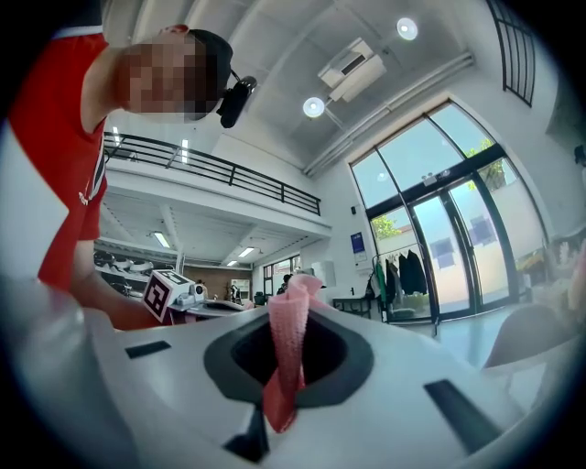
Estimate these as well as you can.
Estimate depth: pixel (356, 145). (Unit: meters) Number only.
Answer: 3.296
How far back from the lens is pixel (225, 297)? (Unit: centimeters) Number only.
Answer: 563.0
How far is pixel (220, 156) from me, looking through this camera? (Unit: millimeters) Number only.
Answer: 2798
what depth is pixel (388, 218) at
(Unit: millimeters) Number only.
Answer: 2735
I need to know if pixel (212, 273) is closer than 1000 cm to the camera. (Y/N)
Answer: Y
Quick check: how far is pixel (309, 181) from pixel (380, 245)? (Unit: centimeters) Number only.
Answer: 298.3
